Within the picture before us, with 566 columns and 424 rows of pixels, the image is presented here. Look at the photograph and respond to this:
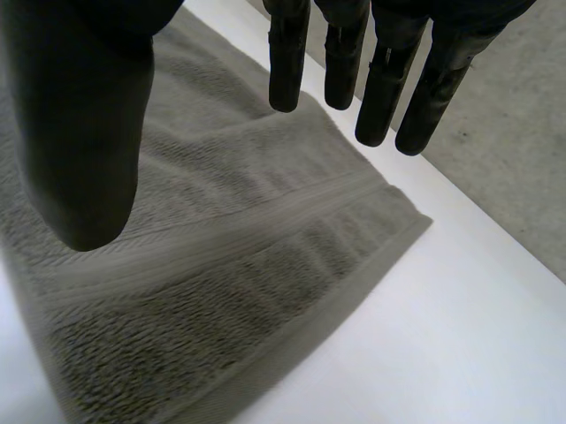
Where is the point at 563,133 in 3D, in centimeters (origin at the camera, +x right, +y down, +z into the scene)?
(44.9, -11.9, 54.6)

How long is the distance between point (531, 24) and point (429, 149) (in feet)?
0.796

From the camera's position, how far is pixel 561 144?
0.551 metres

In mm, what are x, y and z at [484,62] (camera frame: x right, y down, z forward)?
(350, -252, 591)

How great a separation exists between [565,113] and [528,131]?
0.169 feet

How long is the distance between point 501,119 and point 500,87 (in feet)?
0.179

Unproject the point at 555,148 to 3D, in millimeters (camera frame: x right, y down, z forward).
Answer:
(444, -97, 556)

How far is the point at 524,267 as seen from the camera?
52.7 cm

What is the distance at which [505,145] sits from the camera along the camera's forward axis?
0.596m

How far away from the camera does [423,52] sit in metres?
0.646

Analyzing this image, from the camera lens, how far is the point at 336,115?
60.4cm

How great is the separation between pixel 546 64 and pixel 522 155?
0.466 feet

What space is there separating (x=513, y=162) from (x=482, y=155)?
4.9cm

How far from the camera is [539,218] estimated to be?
1.929 ft

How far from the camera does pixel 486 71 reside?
23.32 inches

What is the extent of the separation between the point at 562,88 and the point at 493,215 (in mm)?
224

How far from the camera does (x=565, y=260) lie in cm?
57.7

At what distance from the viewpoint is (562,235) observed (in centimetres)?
57.3
